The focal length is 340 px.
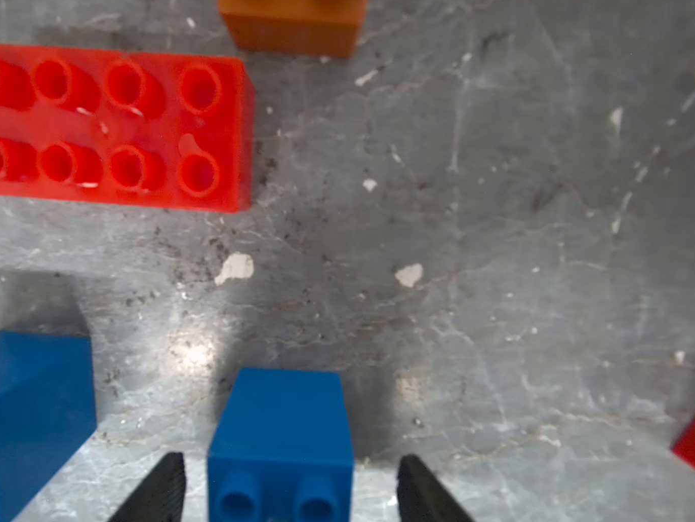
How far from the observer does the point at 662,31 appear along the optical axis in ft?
0.332

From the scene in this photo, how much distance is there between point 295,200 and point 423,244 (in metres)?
0.039

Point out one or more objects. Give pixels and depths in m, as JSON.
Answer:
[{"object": "blue square brick", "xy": [279, 445], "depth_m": 0.072}, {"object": "brown brick", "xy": [293, 12], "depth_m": 0.074}, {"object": "long red brick", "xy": [106, 128], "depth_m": 0.076}]

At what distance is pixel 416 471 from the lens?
88 millimetres

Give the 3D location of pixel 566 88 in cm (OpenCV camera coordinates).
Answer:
(5.6, -4.2, 10.1)

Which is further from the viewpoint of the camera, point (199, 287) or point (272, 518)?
point (199, 287)

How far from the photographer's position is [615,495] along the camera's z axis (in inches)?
4.87

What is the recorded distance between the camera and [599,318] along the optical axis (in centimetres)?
11.3

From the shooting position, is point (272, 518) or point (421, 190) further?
point (421, 190)

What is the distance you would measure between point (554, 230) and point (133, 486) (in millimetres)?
155

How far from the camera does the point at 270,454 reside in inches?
2.72

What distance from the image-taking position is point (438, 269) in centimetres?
10.5

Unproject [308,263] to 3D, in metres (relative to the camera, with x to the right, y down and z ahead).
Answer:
(-0.012, 0.001, 0.101)

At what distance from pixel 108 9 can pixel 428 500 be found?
14.1cm

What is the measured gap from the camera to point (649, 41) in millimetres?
101

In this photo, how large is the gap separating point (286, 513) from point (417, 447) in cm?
5.8

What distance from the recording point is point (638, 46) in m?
0.101

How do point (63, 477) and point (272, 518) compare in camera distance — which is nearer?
point (272, 518)
